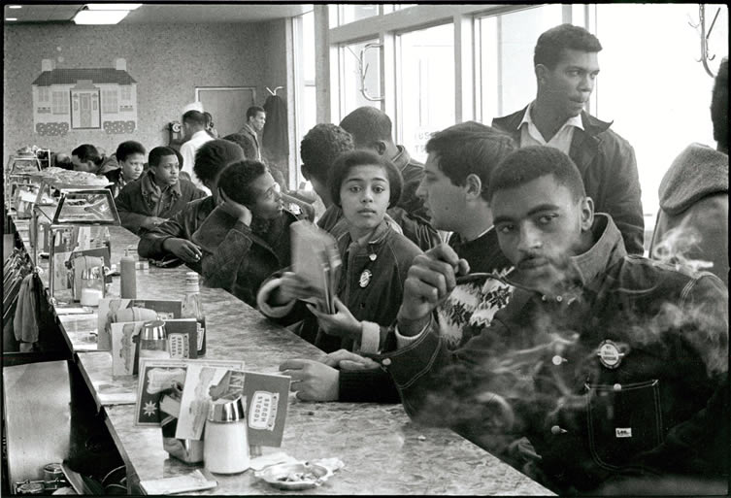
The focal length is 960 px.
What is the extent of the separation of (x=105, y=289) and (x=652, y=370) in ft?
7.63

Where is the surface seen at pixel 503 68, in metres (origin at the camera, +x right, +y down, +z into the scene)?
(0.40, -0.52, 2.77)

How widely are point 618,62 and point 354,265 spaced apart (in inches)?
37.2

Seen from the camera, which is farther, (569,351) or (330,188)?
(330,188)

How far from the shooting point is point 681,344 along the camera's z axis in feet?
7.64

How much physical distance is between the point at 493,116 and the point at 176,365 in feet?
3.92

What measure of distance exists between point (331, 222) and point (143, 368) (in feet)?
3.52

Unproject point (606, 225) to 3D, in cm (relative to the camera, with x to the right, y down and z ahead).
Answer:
(62, -6, 249)

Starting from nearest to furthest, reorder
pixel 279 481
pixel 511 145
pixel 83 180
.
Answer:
pixel 279 481, pixel 511 145, pixel 83 180

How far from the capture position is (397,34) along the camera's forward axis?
2.91m

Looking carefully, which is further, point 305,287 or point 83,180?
point 83,180

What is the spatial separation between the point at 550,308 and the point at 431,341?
17.1 inches

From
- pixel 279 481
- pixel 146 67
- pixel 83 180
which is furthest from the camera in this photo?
pixel 83 180

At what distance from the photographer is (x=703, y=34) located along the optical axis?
96.6 inches

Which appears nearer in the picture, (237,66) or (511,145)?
(511,145)

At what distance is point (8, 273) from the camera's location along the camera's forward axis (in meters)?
5.15

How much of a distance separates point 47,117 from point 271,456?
5.14 feet

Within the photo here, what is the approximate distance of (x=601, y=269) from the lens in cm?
245

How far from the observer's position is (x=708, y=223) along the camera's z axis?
2357 mm

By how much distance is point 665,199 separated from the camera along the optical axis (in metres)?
2.51

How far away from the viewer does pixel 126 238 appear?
4863 millimetres

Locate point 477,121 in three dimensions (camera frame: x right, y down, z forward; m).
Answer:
(0.32, -0.36, 2.73)

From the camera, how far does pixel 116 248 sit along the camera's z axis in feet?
16.0
